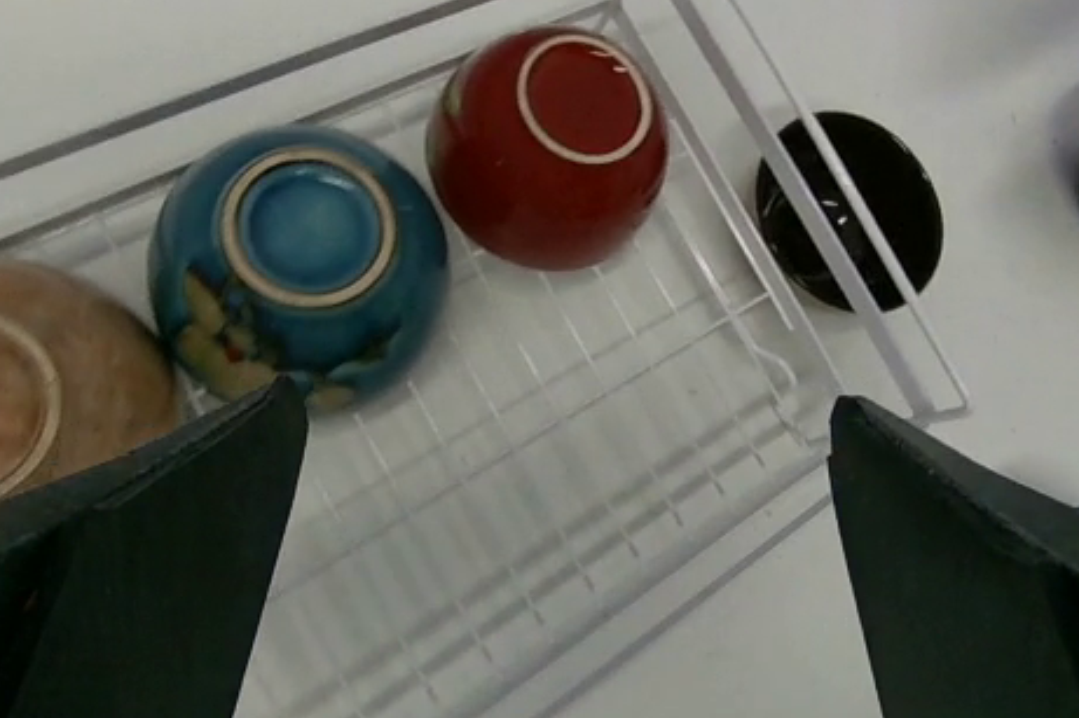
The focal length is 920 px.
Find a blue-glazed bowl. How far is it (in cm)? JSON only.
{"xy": [300, 249], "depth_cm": 33.1}
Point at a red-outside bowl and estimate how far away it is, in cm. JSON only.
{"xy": [548, 127], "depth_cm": 38.0}
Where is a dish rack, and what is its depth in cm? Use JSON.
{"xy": [502, 525], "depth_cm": 44.0}
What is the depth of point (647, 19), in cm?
54.4
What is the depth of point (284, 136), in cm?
35.3
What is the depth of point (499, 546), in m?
0.437
